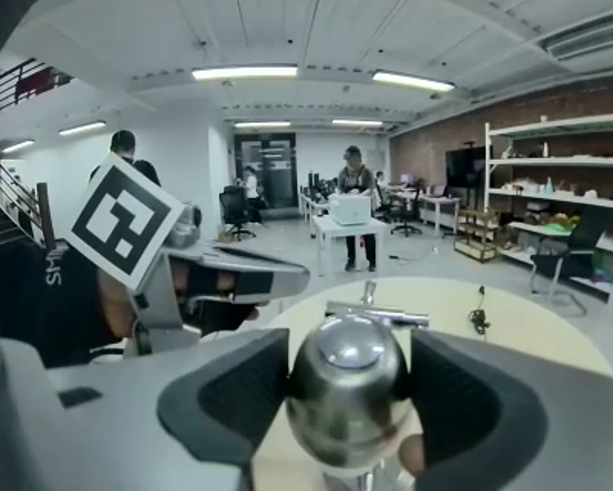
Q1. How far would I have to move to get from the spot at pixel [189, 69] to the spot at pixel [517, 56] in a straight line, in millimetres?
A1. The distance is about 4389 mm.

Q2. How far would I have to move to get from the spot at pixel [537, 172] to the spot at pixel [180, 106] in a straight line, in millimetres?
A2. The distance is about 6004 mm.

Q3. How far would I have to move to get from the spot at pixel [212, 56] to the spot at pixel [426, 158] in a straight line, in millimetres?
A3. The distance is about 4761 mm.

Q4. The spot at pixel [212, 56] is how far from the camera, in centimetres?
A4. Looks like 227.6 cm.

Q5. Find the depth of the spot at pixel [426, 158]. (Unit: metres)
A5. About 4.698 m from the camera.

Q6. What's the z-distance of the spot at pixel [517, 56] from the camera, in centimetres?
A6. Roughly 152.8 cm from the viewpoint.

